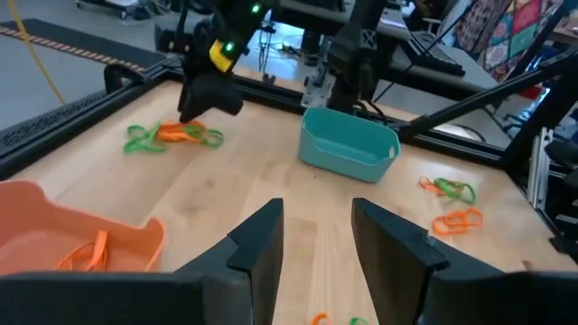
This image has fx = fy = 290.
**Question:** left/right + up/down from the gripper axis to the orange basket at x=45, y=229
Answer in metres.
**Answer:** left by 0.238 m, down by 0.092 m

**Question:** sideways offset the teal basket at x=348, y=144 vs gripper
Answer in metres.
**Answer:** right by 0.088 m

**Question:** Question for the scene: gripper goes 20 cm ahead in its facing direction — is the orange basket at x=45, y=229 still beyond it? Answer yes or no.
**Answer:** no

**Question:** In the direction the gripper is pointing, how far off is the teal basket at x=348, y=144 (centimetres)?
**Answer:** 40.0 cm

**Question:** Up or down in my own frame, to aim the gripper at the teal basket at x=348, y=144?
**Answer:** down

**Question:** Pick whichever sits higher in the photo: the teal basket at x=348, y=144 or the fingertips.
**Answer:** the teal basket at x=348, y=144

